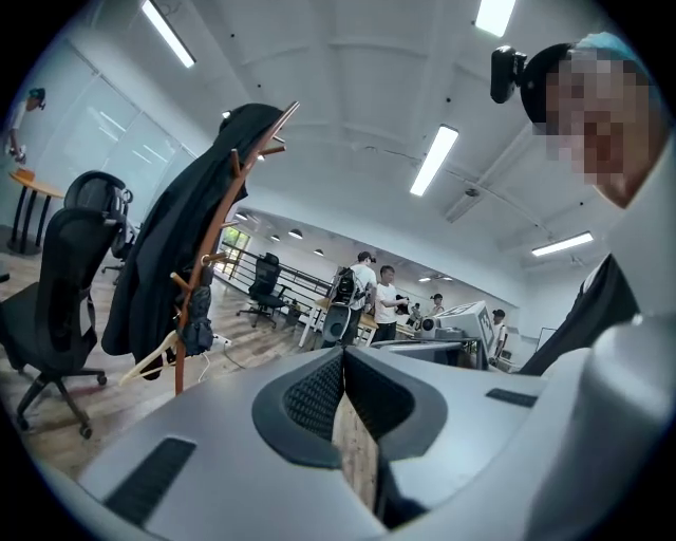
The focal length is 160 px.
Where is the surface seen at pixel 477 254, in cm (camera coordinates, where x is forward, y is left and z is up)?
(306.9, -326.0, 35.6)

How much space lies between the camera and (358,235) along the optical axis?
3.513m

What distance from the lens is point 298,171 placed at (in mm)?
3721

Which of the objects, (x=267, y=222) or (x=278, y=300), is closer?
(x=278, y=300)

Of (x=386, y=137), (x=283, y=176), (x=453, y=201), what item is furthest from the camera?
(x=283, y=176)

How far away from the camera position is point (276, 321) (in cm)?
289.0

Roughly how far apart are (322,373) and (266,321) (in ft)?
10.219

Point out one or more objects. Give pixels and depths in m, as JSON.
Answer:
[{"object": "umbrella", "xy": [196, 330], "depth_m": 0.362}]

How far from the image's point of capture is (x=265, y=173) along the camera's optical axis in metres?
3.891

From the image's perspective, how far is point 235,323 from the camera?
212.9 cm

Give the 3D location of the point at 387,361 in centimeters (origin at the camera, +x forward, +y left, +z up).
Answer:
(7.5, -2.5, -4.9)

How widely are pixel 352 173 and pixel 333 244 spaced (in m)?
1.940

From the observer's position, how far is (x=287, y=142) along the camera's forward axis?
3.007 meters

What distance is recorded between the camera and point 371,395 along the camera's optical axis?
0.071 meters

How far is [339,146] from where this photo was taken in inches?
111.13

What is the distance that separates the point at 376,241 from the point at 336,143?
88.29 inches

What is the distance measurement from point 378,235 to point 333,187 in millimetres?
1582

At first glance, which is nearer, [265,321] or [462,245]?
[265,321]
